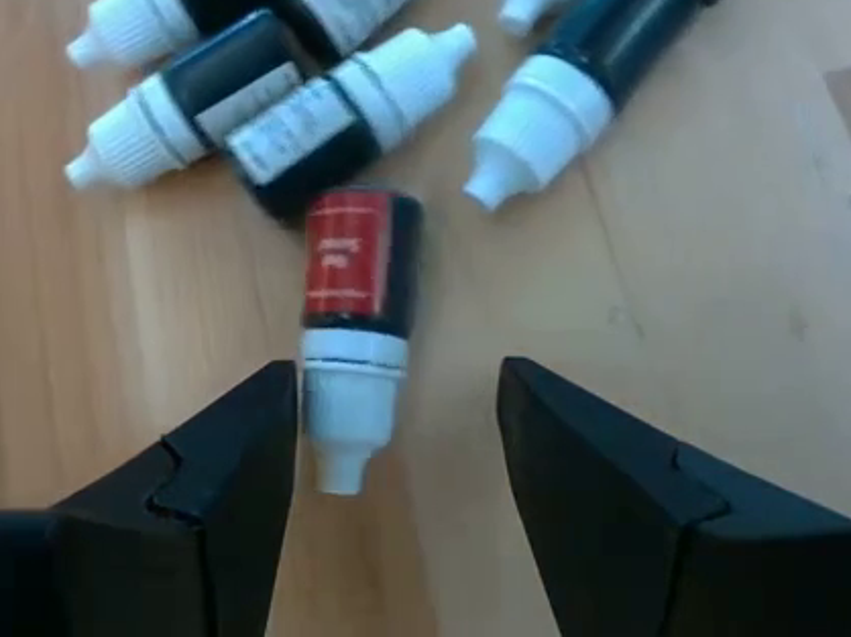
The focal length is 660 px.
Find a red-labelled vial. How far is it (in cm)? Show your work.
Pixel: (363, 220)
Endpoints: (355, 494), (365, 189)
Size in the image = √((365 − 355)² + (494 − 189)²) = 305 px
True size ≈ 4.8 cm
Distance from the camera = focal length × true size / size in the image = 660 × 4.8 / 305 = 10.4 cm
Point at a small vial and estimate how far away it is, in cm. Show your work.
Pixel: (349, 117)
Endpoints: (246, 188), (472, 35)
Size in the image = √((472 − 246)² + (188 − 35)²) = 273 px
True size ≈ 4.7 cm
Distance from the camera = focal length × true size / size in the image = 660 × 4.7 / 273 = 11.4 cm
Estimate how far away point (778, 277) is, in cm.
10.8
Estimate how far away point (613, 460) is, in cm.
7.0
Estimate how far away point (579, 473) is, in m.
0.077
